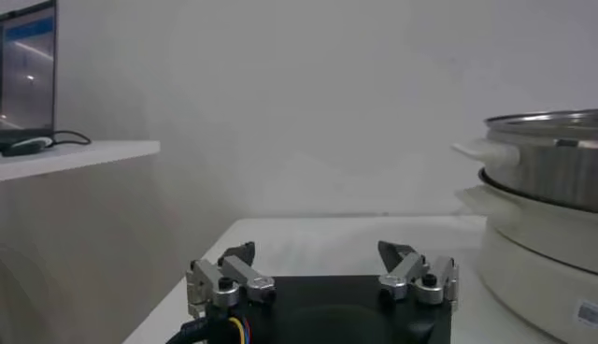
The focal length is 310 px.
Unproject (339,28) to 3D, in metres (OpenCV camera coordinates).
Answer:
(0.081, -0.297, 0.615)

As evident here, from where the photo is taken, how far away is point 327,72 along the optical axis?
0.64 metres

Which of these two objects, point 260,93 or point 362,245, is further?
point 260,93

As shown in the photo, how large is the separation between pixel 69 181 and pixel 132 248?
0.24 m

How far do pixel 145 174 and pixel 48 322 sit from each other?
62.8 cm

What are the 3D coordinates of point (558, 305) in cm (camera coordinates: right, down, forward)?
(24.7, 12.2, 29.2)

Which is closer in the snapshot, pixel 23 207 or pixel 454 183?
pixel 454 183

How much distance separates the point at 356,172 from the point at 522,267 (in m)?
0.39

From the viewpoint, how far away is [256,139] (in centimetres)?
70.0

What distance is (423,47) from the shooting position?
601 mm

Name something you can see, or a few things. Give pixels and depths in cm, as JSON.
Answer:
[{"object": "steamer", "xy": [547, 172], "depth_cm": 28.7}]

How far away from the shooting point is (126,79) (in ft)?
2.33

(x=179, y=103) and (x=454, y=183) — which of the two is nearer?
(x=454, y=183)

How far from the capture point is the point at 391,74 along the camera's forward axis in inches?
24.52

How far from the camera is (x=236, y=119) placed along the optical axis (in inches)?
27.33

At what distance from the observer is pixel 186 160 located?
738 millimetres

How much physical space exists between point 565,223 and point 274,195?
21.34 inches

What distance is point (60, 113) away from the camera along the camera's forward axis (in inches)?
29.64
